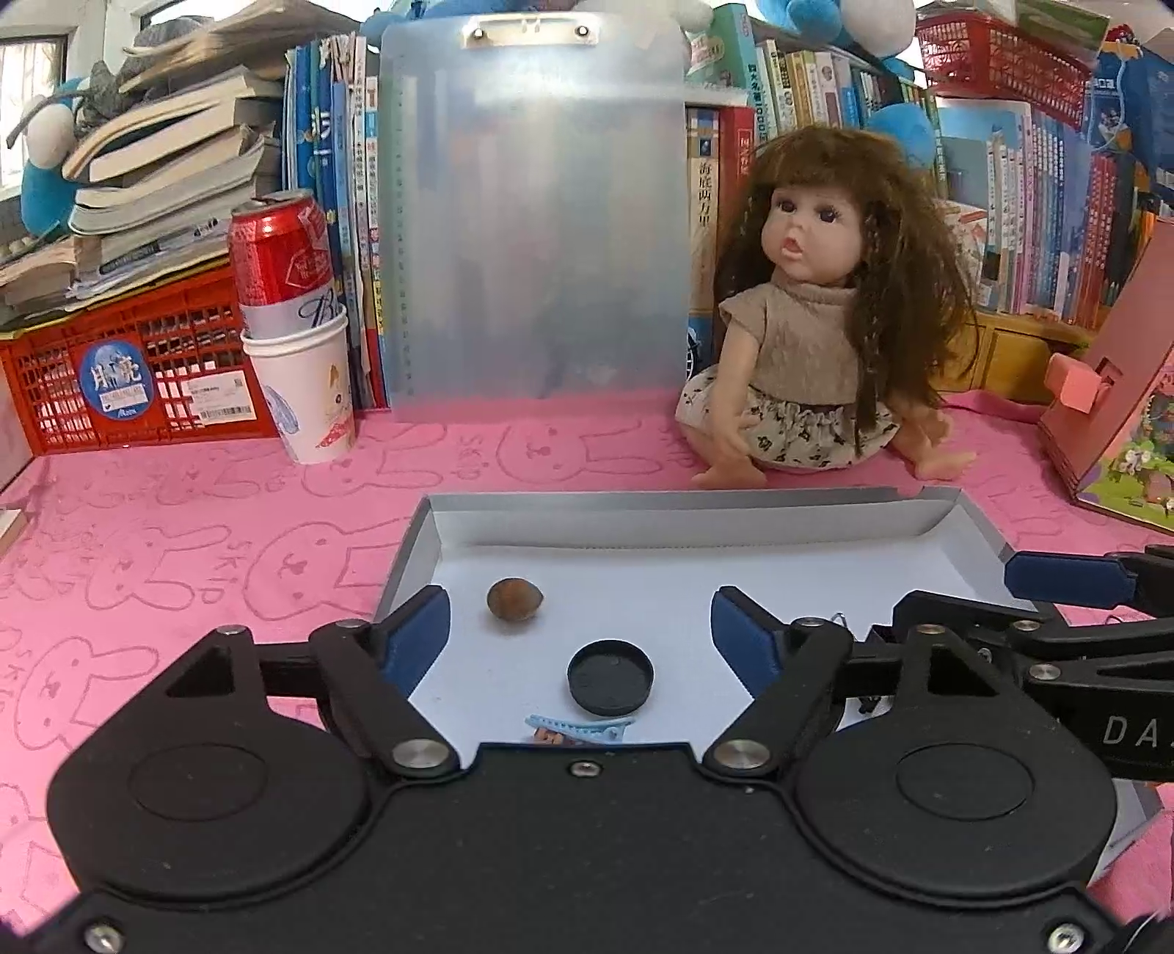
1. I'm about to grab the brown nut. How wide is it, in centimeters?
2.2cm wide.
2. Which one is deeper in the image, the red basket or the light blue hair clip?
The red basket, I'd say.
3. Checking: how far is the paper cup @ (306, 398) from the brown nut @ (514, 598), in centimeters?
It comes to 20.5cm.
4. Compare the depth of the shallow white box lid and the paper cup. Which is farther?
The paper cup is deeper.
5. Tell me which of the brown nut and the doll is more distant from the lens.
That's the doll.
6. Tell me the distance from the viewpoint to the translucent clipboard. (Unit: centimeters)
It's roughly 36.3cm from the lens.
